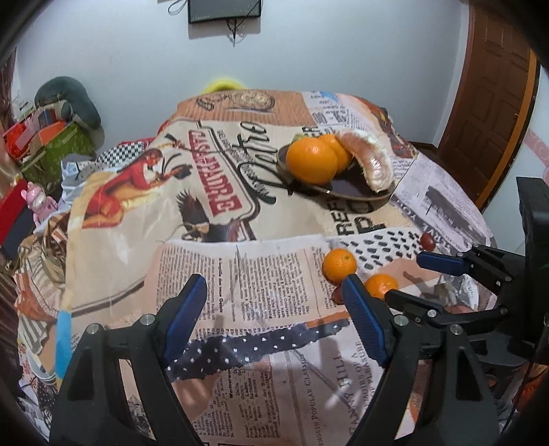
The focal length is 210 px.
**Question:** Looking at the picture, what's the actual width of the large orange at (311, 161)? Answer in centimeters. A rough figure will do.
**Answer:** 6 cm

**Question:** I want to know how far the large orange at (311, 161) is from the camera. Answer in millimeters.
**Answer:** 236 mm

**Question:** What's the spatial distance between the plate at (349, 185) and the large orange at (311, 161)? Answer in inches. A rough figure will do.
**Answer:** 4 in

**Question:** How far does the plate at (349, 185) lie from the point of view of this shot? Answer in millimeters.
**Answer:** 303 mm

